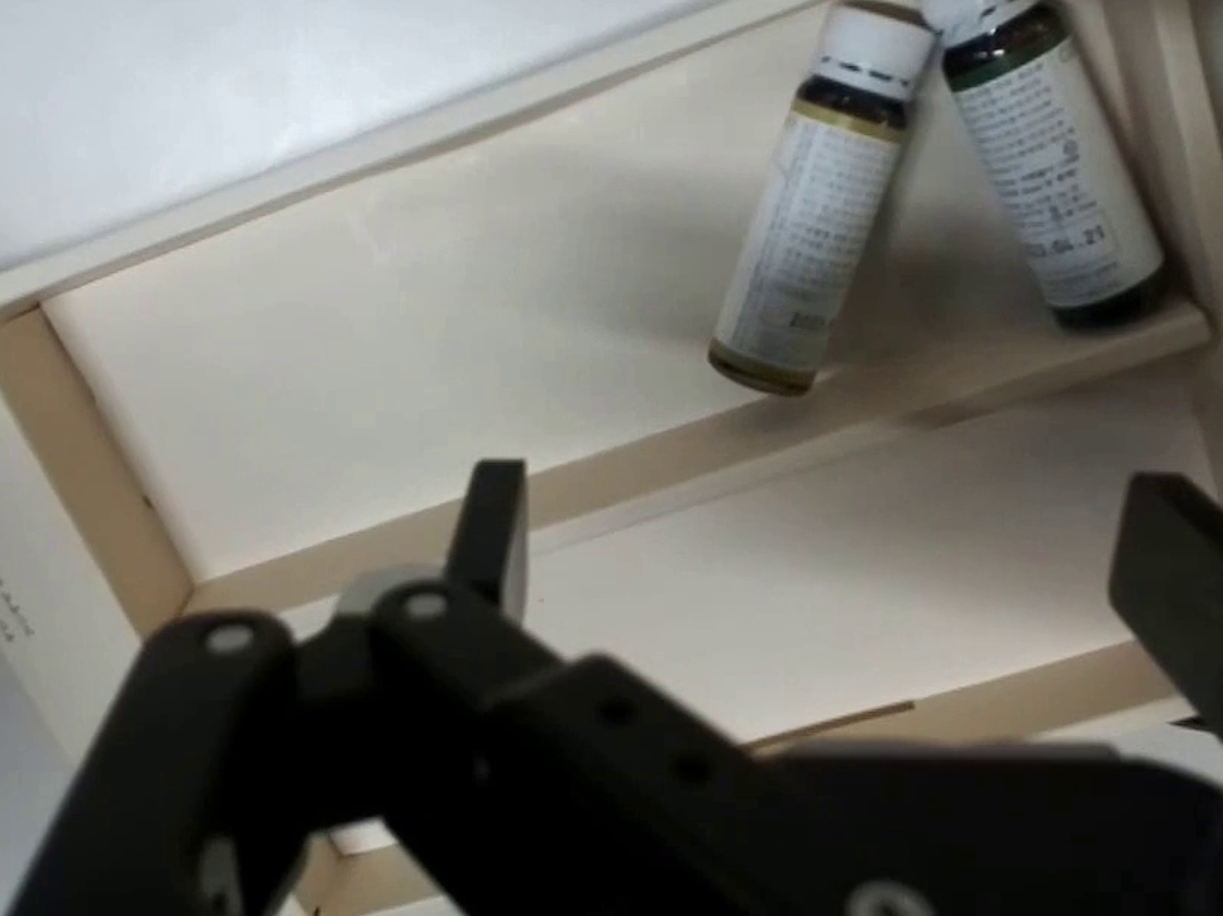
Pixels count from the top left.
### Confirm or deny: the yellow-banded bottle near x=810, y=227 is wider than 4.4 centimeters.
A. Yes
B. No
B.

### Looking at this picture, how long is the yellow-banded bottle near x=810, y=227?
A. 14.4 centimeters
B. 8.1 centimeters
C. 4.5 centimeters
B.

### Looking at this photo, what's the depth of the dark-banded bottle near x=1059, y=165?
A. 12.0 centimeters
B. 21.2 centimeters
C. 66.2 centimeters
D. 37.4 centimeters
B.

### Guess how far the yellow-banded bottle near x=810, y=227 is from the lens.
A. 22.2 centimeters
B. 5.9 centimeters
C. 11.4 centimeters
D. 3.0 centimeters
A.

